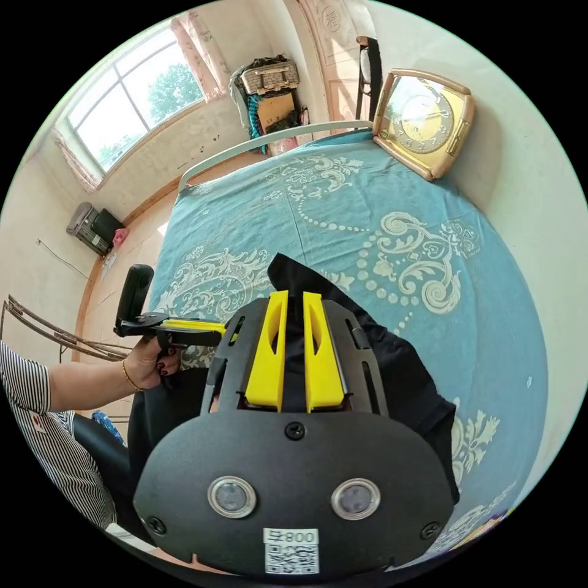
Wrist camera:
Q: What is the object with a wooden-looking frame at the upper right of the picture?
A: It is a clock.
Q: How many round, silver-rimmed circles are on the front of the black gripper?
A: Two circles.
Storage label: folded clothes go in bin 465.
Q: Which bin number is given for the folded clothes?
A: The folded clothes go in bin 465.
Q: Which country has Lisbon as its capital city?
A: Lisbon is the capital of Portugal.
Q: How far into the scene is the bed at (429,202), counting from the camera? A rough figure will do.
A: ~33 centimetres
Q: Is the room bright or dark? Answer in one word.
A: Bright
